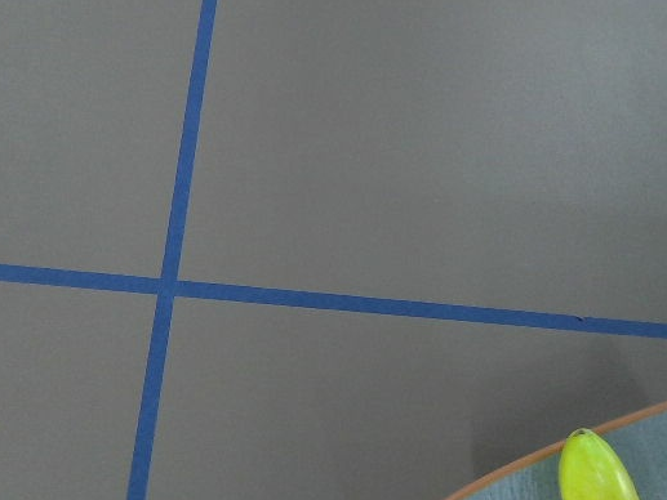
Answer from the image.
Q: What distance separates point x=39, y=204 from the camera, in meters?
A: It's about 0.372 m away.
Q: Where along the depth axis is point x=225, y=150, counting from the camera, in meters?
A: 0.397 m or so.
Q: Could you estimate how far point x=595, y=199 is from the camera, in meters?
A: Approximately 0.425 m.
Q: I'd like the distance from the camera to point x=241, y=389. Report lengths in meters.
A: The camera is 0.361 m from point x=241, y=389.
